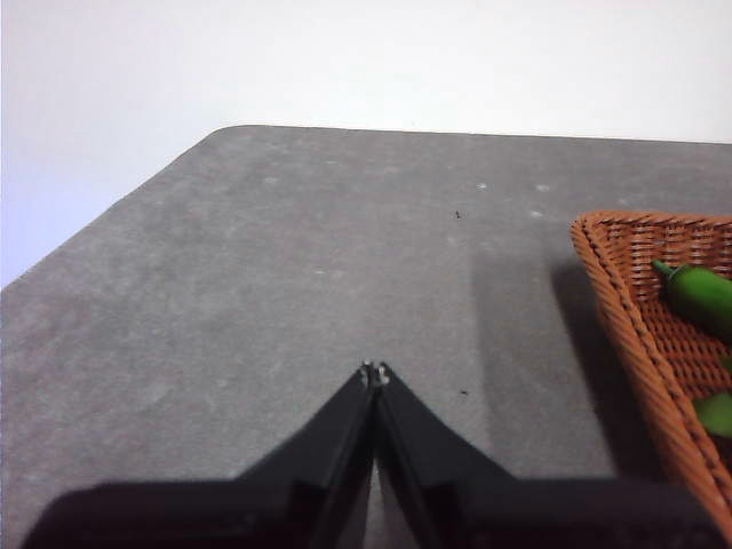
Sweeping your eyes across from the left edge, would the green pepper at pixel (700, 294) be seen after or before the midpoint? -> After.
If the hand sits mid-frame, which side of it, left or right, has less room to spare because of the wicker basket at pixel (665, 372)? -> Right.
